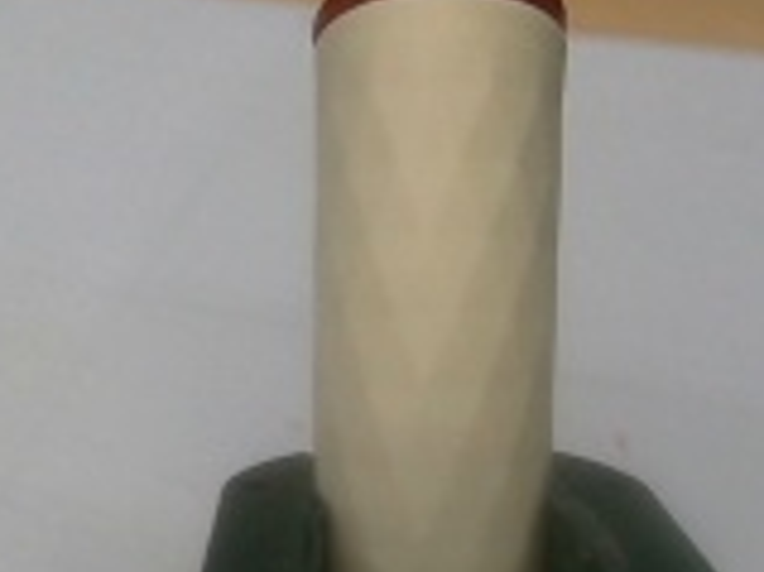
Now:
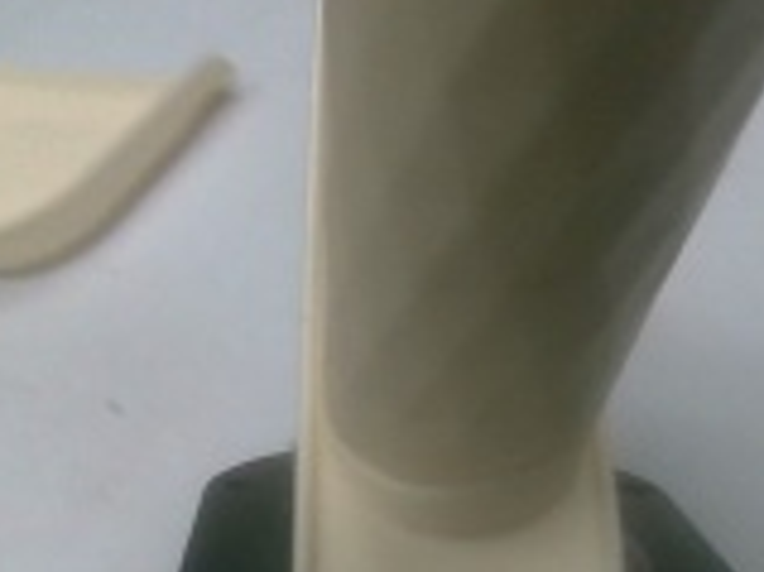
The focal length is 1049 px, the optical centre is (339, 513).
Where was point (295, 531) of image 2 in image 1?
moved
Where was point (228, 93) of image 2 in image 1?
out of view
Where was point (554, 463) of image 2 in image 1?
moved
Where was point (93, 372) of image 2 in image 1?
out of view
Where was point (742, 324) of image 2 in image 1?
out of view
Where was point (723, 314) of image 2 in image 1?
out of view
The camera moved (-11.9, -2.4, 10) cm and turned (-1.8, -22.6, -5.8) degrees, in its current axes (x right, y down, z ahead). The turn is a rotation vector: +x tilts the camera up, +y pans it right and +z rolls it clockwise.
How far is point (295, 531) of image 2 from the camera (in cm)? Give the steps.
In image 1: it moved, so can't triangulate
Depth by eye ≈ 9.2 cm
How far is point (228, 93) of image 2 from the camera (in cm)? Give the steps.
In image 1: out of view, so can't triangulate
Depth by eye ≈ 35.2 cm
